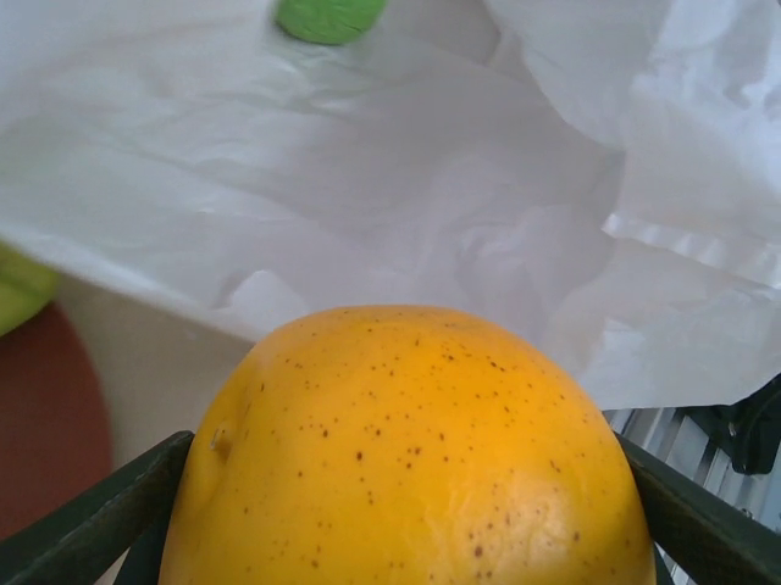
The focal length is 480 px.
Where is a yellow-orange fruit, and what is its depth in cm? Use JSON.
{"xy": [403, 451], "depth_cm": 6.2}
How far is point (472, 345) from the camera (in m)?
0.078
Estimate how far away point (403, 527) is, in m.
0.056
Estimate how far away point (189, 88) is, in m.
0.254
